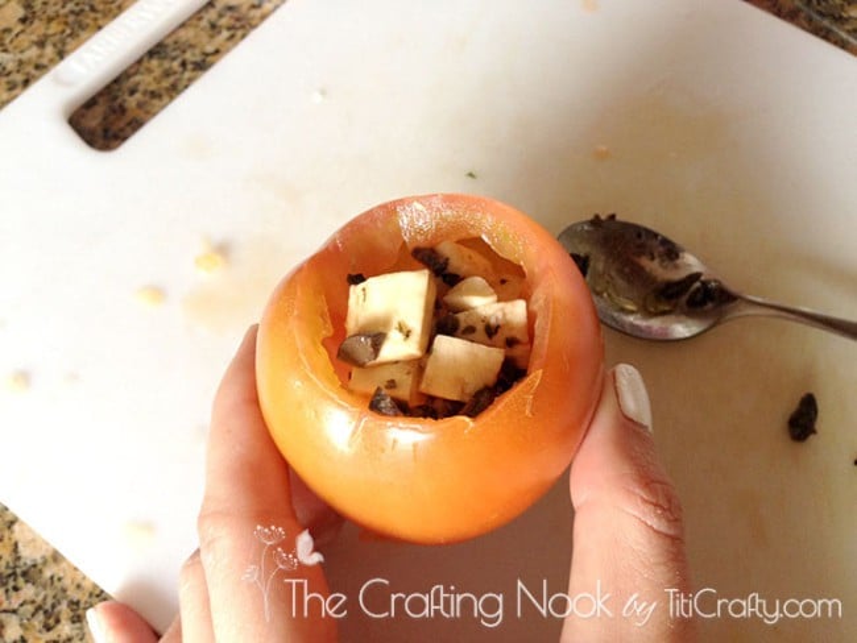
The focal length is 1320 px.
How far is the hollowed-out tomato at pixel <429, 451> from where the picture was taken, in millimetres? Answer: 261 millimetres
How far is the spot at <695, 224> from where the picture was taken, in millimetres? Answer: 378 millimetres
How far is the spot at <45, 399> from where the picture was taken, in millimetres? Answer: 349 millimetres
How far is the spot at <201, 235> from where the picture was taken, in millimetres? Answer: 374 millimetres
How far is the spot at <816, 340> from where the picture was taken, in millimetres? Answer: 356 millimetres
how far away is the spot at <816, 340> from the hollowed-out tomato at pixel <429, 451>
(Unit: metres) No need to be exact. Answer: 0.14 metres
